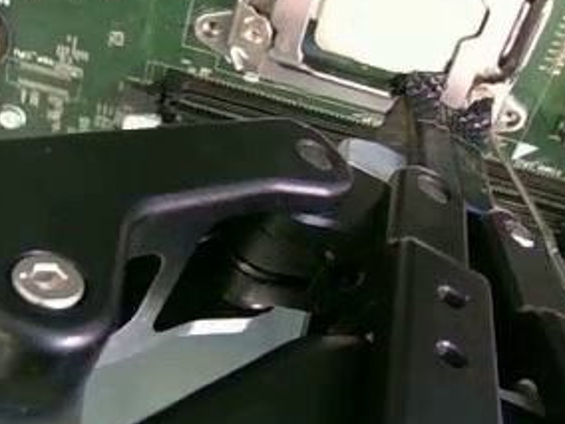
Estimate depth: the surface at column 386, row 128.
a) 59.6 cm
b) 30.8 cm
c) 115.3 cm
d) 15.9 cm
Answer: d)
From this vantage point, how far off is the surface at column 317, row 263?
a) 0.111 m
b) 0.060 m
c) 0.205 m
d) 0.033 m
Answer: a)
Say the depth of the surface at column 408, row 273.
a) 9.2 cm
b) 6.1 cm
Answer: a)
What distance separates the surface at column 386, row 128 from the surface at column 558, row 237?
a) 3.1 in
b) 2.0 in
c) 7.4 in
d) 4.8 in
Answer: d)
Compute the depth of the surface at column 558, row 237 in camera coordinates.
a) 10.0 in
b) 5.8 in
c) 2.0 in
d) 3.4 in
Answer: a)
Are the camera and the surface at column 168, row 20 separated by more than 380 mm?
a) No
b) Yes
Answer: a)
